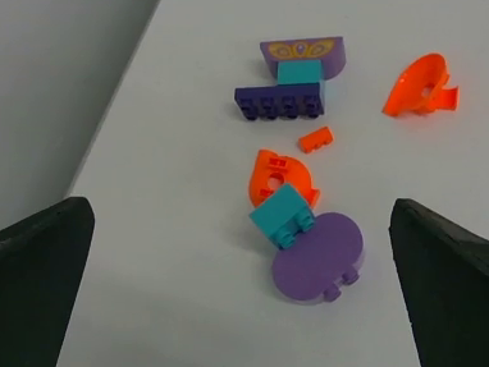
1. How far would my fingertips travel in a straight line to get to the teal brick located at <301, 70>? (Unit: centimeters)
23.6 centimeters
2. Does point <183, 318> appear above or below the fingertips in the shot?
Below
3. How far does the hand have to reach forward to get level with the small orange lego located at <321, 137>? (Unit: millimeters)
163 millimeters
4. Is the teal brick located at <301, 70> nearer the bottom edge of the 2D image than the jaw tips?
No
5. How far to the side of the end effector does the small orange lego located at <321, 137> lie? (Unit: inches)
Right: 2.1 inches
